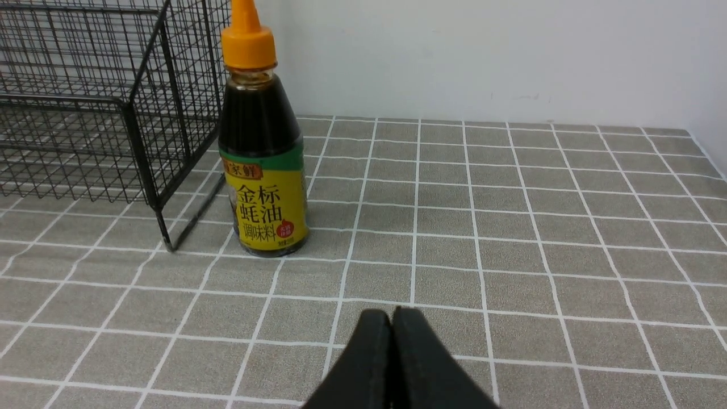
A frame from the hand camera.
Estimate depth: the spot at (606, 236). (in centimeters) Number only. 41.8
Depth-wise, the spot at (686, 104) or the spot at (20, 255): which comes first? spot at (20, 255)
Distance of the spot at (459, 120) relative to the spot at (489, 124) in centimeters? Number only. 3.4
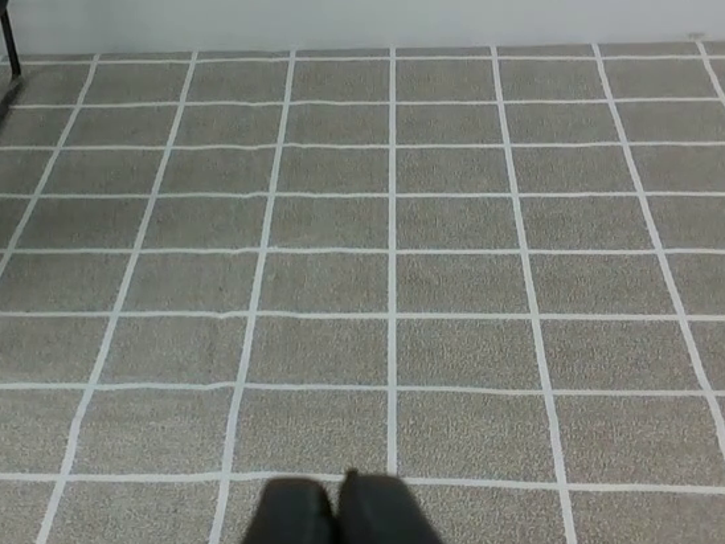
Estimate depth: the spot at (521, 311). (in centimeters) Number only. 42.3
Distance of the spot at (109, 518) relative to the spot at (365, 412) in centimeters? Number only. 8.7
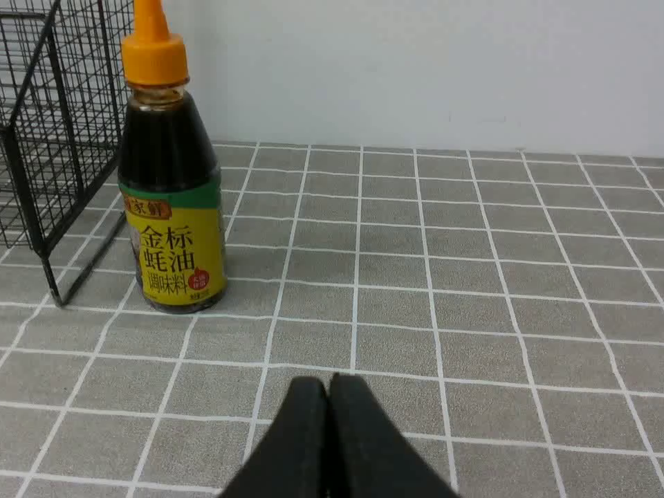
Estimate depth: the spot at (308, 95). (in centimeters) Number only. 56.9
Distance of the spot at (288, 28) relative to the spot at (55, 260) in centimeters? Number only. 27.1
